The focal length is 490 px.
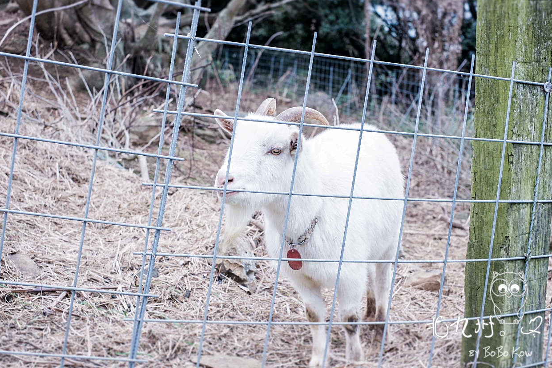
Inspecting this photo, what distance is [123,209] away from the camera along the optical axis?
4495 mm

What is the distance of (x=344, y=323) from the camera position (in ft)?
7.36

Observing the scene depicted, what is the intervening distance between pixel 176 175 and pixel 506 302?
4.14 metres

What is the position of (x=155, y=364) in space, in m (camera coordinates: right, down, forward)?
(-0.62, 0.92, 2.54)

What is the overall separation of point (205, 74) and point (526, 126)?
8.10m

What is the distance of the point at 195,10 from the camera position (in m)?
1.89

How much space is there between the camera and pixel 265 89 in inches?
447

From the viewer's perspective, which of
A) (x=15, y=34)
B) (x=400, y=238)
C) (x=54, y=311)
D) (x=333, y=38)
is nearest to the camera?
(x=400, y=238)

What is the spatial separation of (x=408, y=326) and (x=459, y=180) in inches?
165

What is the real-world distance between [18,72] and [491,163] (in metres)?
7.86

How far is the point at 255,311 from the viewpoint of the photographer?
3.54 m

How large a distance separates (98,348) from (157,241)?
95 cm

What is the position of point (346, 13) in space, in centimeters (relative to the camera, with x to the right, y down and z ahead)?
(199, -482, 1399)

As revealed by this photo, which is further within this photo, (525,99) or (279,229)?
(279,229)

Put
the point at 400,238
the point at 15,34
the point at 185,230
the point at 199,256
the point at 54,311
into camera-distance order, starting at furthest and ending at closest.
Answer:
1. the point at 15,34
2. the point at 185,230
3. the point at 54,311
4. the point at 400,238
5. the point at 199,256

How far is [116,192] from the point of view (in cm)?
471

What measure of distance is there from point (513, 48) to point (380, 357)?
5.26ft

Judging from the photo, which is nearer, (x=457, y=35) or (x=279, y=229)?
(x=279, y=229)

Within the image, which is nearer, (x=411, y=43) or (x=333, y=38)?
(x=411, y=43)

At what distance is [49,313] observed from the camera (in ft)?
9.43

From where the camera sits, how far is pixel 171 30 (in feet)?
33.3

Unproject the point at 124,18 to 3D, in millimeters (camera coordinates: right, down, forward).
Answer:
(-2747, -2998, 8975)

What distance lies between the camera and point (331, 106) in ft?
33.0
